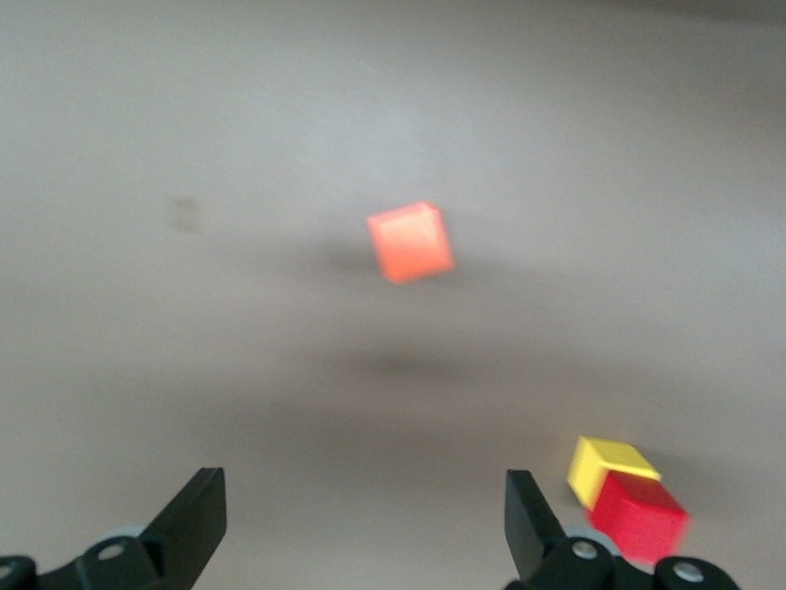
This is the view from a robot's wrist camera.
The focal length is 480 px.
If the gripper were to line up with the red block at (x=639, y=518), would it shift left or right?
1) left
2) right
2
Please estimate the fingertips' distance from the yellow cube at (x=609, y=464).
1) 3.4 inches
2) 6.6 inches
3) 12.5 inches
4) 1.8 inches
3
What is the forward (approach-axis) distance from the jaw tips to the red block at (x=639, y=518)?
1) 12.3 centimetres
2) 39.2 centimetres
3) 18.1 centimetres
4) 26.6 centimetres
3
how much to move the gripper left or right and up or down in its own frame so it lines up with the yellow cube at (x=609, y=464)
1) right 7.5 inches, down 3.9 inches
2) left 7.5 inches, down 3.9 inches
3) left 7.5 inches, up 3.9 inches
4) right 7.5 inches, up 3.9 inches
1
